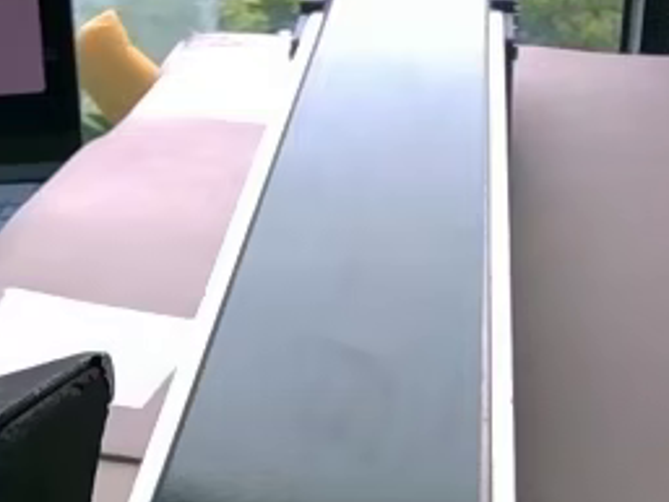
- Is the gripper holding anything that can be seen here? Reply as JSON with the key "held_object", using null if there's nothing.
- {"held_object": null}
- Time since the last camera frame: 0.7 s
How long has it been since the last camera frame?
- It has been 0.7 s since the last camera frame.
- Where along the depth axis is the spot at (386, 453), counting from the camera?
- 9.0 inches
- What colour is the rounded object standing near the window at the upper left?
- Yellow-orange
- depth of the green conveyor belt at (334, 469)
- 8.9 inches
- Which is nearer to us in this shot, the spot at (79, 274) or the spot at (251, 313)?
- the spot at (251, 313)
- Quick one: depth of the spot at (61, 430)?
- 3.6 inches
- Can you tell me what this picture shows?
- A long, smooth conveyor belt with pale side rails stretches away across a table toward a window, with part of a dark screen at the left and a black gripper finger in the lower left corner.
